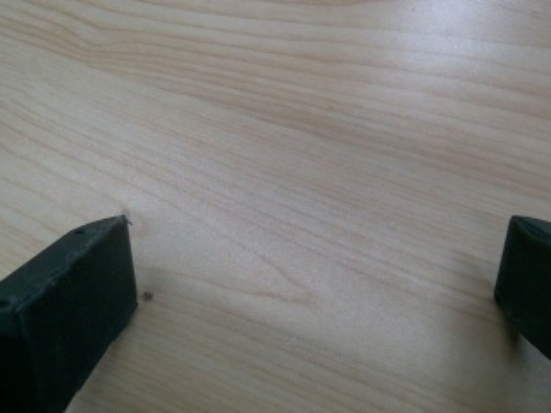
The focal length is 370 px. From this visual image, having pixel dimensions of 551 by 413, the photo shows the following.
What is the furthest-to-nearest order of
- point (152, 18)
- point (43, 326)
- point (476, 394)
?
point (152, 18)
point (476, 394)
point (43, 326)

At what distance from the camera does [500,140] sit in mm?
132

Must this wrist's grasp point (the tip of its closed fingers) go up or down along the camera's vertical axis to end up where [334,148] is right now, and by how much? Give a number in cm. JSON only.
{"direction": "up", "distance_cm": 2.9}

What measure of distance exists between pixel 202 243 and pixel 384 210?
6.2 centimetres

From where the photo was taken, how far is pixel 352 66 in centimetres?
14.9

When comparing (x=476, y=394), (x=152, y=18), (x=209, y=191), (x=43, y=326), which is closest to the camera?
(x=43, y=326)

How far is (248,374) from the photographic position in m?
0.109

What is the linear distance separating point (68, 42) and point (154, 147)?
0.240 feet

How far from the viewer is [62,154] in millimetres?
142

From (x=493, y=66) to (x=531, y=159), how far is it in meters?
0.043

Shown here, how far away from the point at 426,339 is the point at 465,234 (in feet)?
0.120

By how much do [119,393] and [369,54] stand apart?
14.9cm

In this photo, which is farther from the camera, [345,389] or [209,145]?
[209,145]

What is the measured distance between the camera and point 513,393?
0.102 m

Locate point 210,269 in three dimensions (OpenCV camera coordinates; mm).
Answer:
(-21, 20, 121)

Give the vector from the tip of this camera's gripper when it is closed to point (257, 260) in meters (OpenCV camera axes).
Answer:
(-0.017, 0.009, 0.009)

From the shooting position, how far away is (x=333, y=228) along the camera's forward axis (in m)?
0.122

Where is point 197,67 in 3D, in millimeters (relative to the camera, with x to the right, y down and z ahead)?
(-32, -56, 152)

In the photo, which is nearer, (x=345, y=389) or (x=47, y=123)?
(x=345, y=389)

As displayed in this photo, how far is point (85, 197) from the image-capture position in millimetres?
134

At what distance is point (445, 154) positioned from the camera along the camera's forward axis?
0.131 metres

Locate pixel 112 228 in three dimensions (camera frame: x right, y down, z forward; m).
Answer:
(-0.036, 0.005, 0.084)

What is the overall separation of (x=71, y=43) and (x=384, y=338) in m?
0.173

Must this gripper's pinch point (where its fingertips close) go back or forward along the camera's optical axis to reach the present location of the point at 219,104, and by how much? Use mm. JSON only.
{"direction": "forward", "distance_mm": 31}

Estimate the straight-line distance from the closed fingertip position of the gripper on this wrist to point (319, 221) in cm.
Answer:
1.2

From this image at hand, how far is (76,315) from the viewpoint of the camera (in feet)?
0.237
